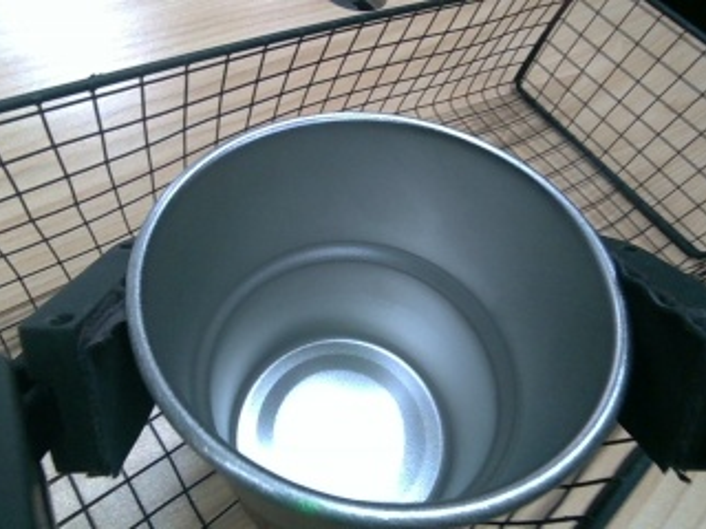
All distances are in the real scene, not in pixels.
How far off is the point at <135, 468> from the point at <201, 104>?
6.4 in.
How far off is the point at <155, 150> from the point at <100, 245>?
2.1 in.
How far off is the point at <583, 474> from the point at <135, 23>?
11.8 in.
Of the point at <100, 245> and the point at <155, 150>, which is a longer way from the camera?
The point at <155, 150>.
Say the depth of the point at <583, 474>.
7.1 in.
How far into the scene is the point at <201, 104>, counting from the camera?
9.0 in.
